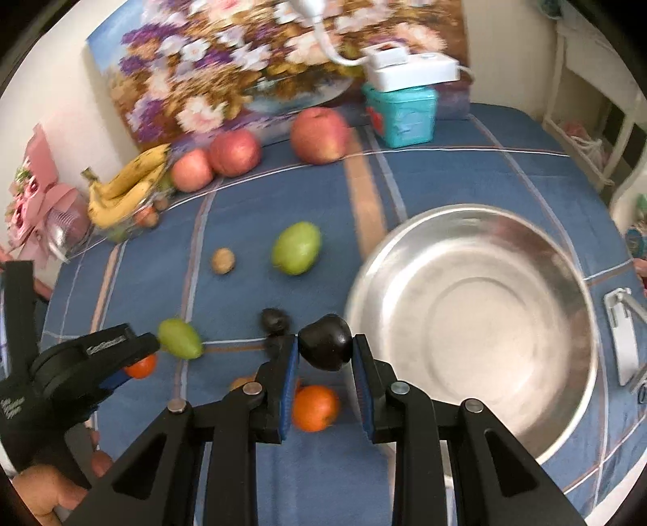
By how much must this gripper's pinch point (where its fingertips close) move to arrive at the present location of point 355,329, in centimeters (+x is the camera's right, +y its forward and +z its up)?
(2.1, 3.6, 0.2)

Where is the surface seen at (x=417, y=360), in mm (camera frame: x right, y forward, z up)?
(73, 173, -62)

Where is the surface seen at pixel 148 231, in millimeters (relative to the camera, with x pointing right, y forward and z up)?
(-278, 322, 75)

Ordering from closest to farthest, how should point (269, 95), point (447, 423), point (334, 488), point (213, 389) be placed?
point (447, 423) → point (334, 488) → point (213, 389) → point (269, 95)

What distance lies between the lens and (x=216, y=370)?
0.662 feet

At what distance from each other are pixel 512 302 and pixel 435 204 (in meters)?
0.121

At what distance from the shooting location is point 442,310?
0.609 ft

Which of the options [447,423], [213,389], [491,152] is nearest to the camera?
[447,423]

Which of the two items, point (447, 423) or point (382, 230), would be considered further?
point (382, 230)

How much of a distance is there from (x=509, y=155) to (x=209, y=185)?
44.6cm

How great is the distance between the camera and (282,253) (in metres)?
0.208

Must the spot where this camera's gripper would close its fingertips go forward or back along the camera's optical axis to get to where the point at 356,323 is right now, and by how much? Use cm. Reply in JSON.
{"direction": "forward", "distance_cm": 3.8}

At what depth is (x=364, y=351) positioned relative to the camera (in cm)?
10.1

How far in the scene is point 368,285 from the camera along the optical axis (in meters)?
0.180

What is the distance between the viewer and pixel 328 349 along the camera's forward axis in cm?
11.1

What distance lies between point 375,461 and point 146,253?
37.5cm

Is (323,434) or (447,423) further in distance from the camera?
(323,434)

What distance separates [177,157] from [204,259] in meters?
0.214

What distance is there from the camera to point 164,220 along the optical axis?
32.0 cm

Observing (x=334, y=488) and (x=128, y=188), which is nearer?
(x=334, y=488)

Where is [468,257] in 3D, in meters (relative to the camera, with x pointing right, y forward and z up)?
(0.132, 0.197, 0.019)

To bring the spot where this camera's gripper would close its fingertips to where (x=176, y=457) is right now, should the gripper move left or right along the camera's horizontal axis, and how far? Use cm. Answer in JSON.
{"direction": "left", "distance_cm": 3.9}

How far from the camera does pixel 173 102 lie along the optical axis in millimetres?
263

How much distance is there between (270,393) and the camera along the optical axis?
76 millimetres

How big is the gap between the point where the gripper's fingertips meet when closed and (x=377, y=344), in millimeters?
64

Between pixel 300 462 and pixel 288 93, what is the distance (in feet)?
1.406

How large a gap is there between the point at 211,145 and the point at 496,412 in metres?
0.448
